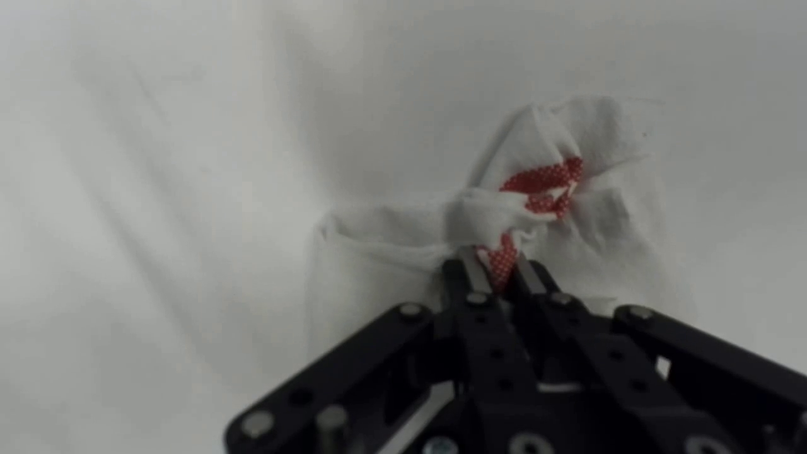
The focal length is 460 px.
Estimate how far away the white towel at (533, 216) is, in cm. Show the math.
Real size ≈ 13.2 cm
Endpoints: (315, 242), (657, 202)
Size in pixels = √((657 - 315)² + (242 - 202)²) = 344 px
Distance = focal length · real size / size in pixels = 460 · 13.2 / 344 = 17.7 cm
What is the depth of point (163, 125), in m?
0.17
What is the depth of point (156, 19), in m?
0.16
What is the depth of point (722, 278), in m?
0.18
